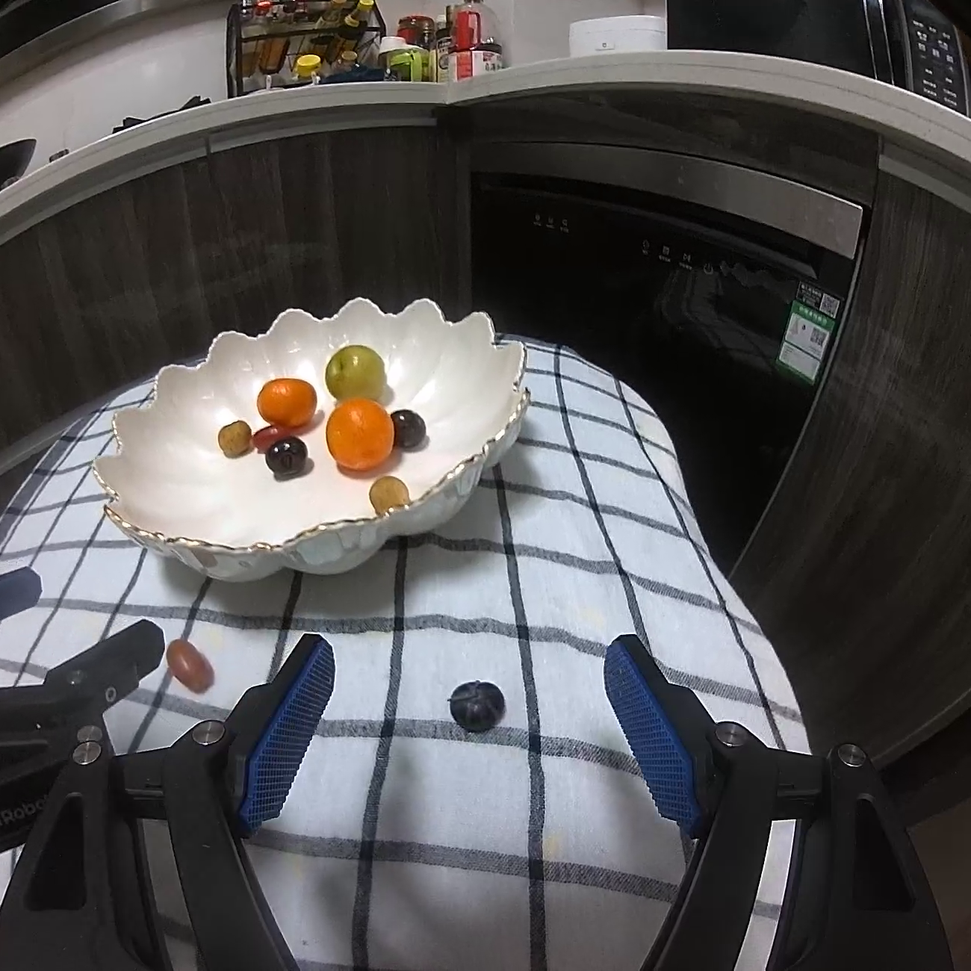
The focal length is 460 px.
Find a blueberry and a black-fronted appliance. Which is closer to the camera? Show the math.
Blueberry: pixel (476, 703), depth ≈ 17.3 cm
Black-fronted appliance: pixel (668, 267), depth ≈ 40.7 cm
Depths: 17.3 < 40.7
Closer: blueberry
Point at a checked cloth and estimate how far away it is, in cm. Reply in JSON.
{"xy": [423, 844], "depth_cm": 13.9}
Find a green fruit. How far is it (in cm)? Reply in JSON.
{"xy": [356, 369], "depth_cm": 32.0}
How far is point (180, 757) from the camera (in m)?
0.064
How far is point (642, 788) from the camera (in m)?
0.149
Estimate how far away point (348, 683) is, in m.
0.193
